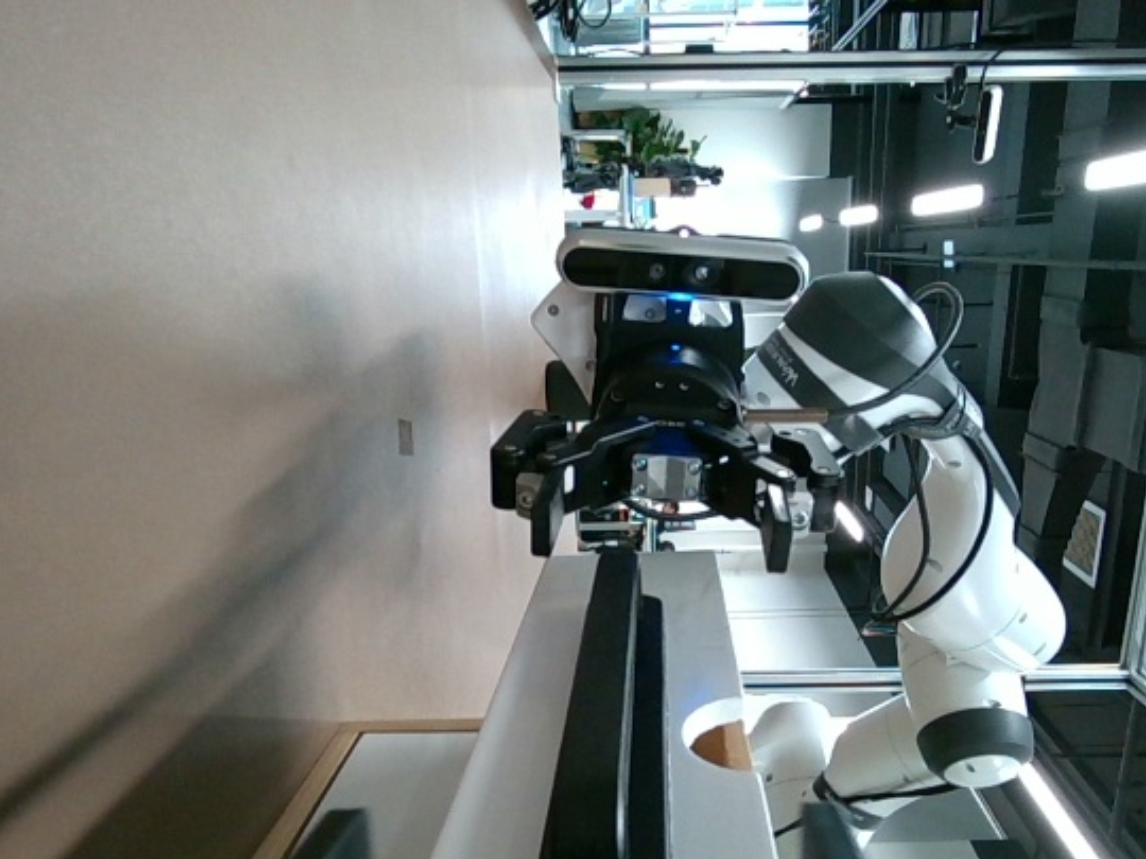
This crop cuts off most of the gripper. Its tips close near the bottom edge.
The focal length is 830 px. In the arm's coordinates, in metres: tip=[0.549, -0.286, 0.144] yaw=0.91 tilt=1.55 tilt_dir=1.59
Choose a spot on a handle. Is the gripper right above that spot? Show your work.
Handle: at (603, 807)
Where the gripper would land: (551, 830)
Gap right in the image ≈ -0.008 m (measured in the arm's xy plane; from this camera angle, the point appears right of the landing spot)
Gap up in the image ≈ 0.002 m
Image right, in the arm's axes = (cos(yaw), sin(yaw)) = (cos(0.91), sin(0.91)) = (0.614, 0.790)
Image up, in the arm's axes = (-sin(yaw), cos(yaw)) = (-0.790, 0.614)
Move = gap right · image right + gap up · image up = -0.008 · (0.614, 0.790) + 0.002 · (-0.790, 0.614) = (-0.006, -0.005) m
Target = tip + move = (0.549, -0.286) + (-0.006, -0.005) = (0.543, -0.291) m
Distance to move = √((-0.006)² + (-0.005)²) = 0.008 m
Lined up (within 0.02 m)? 0.008 < 0.02, so yes
